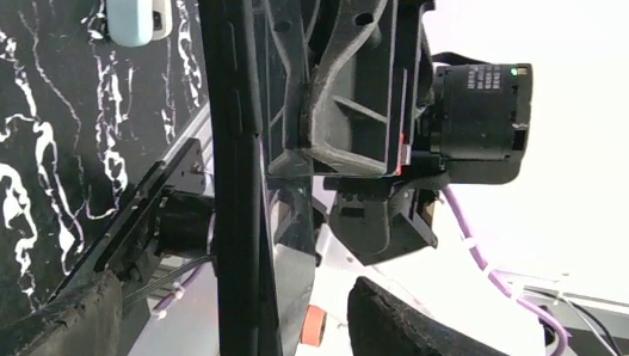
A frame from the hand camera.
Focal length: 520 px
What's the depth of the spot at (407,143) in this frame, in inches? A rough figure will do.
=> 10
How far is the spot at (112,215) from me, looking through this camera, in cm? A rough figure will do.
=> 40
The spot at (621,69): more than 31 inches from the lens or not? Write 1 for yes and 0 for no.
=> 0
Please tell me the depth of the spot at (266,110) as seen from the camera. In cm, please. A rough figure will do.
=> 14
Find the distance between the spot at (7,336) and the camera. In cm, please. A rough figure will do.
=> 8
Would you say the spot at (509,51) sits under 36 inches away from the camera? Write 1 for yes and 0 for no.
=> 1
